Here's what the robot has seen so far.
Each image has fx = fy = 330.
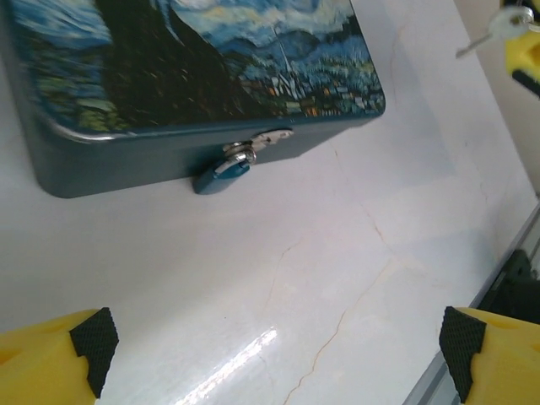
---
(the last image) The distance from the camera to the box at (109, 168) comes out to 12.8 cm.
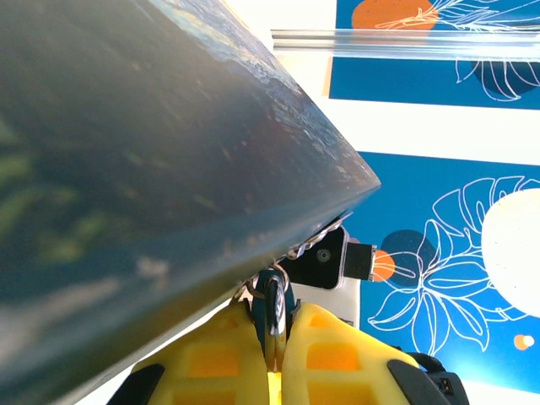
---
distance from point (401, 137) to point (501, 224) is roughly 25.3 cm
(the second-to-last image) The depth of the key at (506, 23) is 12.7 cm.
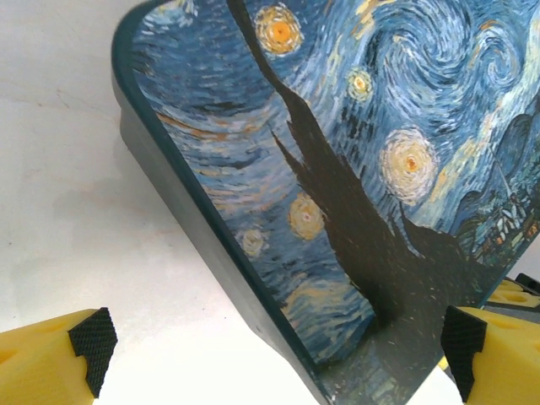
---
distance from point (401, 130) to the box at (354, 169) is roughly 2.1 cm
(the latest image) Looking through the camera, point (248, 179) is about 8.2 cm away.
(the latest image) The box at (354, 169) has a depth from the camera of 9.5 cm.
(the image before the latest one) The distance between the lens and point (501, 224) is 63.1 cm.
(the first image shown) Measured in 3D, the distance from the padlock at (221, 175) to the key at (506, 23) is 13.7 cm.
